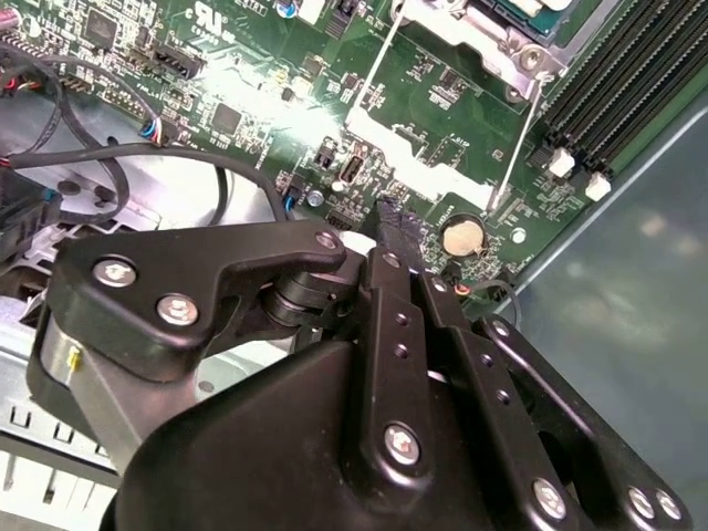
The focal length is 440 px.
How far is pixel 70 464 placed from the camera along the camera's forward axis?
0.202 metres

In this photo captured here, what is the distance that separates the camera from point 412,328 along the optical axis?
92 millimetres

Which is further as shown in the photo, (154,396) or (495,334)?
(495,334)

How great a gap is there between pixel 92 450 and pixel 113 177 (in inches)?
4.92

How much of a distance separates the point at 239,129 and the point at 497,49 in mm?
112

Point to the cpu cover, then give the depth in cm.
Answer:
(492,38), 16.4 cm

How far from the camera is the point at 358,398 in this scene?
2.76 inches

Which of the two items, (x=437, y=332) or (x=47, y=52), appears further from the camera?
(x=47, y=52)

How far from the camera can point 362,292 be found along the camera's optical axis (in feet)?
0.353

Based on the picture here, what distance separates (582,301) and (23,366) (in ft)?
0.752

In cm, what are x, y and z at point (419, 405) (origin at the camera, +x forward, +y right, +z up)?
(7.2, 1.1, -2.3)

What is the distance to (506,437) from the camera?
73 millimetres

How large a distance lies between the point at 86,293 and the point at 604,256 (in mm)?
190

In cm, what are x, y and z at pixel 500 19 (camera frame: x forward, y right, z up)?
(16.1, 5.5, 9.0)

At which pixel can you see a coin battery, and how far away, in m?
(464, 235), 0.212 m

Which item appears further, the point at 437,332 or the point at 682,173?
the point at 682,173

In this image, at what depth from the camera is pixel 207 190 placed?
0.228 metres

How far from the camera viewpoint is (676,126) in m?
0.178

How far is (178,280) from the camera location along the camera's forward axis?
0.077 m
